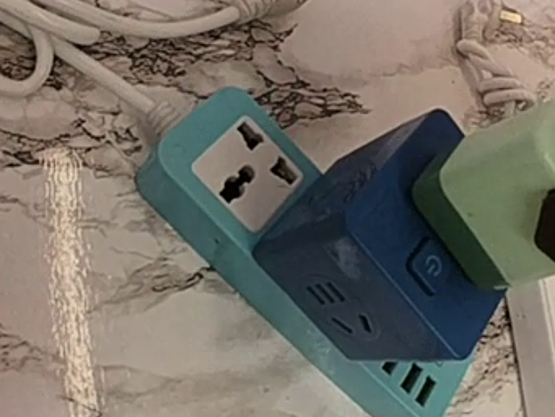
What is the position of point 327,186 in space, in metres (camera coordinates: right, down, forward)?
(0.016, -0.007, 0.177)

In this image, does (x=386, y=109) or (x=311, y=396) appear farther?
(x=386, y=109)

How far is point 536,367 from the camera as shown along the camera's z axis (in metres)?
0.268

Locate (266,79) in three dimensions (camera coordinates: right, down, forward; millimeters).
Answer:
(-6, -61, 256)

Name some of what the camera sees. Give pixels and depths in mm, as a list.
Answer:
- teal strip (230,170): 199 mm

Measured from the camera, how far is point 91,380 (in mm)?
184

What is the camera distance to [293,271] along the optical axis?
17.4 centimetres

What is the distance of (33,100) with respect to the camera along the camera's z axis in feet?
0.662

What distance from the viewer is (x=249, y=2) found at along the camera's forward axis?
24.2 centimetres

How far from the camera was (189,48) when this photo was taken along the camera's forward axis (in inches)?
9.51

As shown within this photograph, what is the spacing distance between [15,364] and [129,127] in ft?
0.335

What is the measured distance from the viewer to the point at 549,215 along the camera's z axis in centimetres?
11.7

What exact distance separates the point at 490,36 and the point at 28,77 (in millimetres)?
289

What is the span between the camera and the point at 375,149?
0.174 metres

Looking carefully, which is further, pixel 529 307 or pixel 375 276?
pixel 529 307

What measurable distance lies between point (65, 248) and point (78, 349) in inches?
1.46

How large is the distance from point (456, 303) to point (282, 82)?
5.93 inches

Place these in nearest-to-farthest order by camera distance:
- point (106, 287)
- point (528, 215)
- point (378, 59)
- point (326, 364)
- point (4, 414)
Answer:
1. point (528, 215)
2. point (4, 414)
3. point (106, 287)
4. point (326, 364)
5. point (378, 59)
